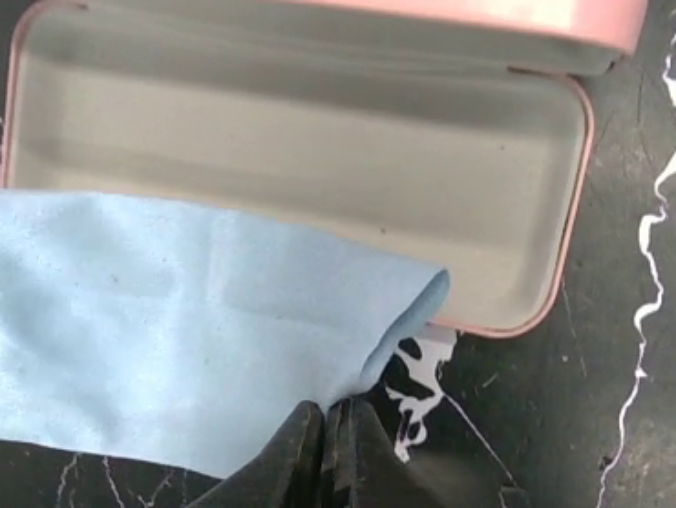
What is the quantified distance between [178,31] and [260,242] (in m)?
0.082

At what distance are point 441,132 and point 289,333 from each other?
0.077m

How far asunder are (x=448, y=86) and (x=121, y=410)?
0.119 m

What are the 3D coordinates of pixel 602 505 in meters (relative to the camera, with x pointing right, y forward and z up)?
(0.076, 0.196, -0.072)

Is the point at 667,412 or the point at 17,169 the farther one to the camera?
the point at 17,169

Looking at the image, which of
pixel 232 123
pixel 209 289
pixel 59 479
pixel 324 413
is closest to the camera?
pixel 324 413

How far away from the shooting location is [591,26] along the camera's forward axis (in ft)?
0.378

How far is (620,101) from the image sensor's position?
0.628 ft

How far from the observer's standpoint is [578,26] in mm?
115

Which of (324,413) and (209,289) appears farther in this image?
(209,289)

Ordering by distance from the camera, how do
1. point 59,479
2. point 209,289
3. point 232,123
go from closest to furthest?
point 209,289 → point 232,123 → point 59,479

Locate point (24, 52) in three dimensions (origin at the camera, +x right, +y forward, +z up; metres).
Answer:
(-0.091, 0.219, 0.058)

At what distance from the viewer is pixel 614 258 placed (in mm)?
193

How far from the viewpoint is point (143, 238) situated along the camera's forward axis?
17.7 cm

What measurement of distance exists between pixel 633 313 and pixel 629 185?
0.113 feet

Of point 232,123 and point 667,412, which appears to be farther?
point 232,123

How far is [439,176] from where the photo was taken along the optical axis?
20.2 cm

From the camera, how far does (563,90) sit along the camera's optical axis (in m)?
0.184

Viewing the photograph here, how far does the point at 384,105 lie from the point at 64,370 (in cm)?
10.9

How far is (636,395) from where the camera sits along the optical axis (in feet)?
0.633

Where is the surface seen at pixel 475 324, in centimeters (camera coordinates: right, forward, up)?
(3.7, 19.0, -1.9)

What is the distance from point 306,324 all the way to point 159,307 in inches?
1.57

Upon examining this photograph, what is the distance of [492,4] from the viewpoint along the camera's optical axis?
0.117m
